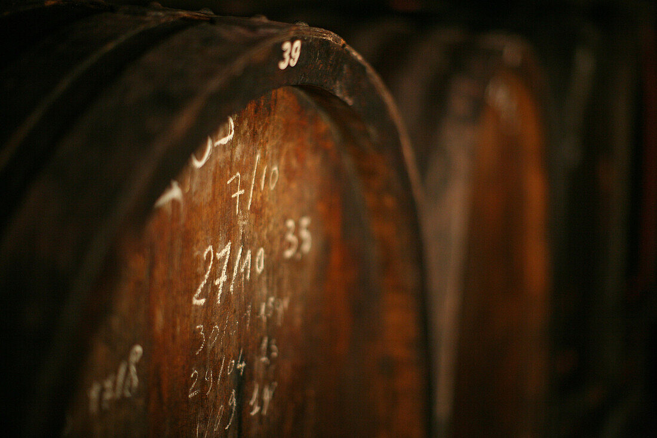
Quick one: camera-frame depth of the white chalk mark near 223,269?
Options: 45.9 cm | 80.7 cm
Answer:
80.7 cm
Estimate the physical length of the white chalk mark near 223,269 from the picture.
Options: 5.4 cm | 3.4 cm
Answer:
5.4 cm
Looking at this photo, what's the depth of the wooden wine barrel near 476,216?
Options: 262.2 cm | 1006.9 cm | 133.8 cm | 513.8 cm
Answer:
133.8 cm
